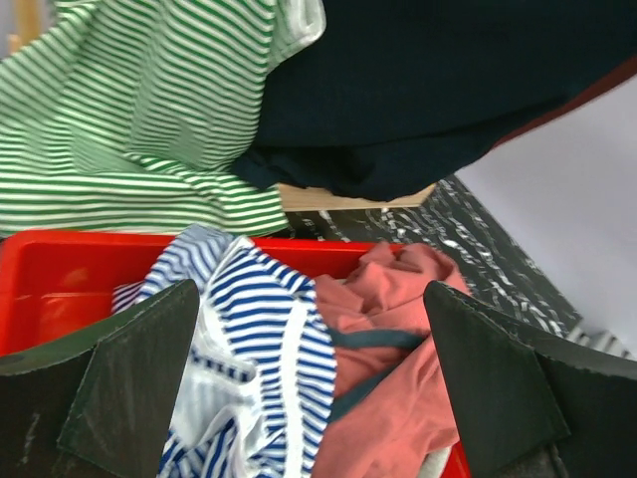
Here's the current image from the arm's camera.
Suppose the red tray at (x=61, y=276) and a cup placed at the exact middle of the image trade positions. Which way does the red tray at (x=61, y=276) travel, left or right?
right

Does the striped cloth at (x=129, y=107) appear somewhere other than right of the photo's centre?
yes

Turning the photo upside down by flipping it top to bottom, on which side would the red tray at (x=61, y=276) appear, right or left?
left

